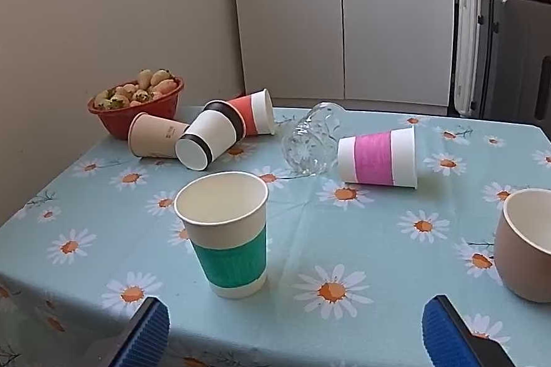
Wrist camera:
With the camera unmoved, the horizontal direction the tan cup at (548, 263) must move in to be centred is left.
For the green-banded paper cup at (236, 226) to get to the tan cup at (548, 263), it must be dragged across the image to the right.
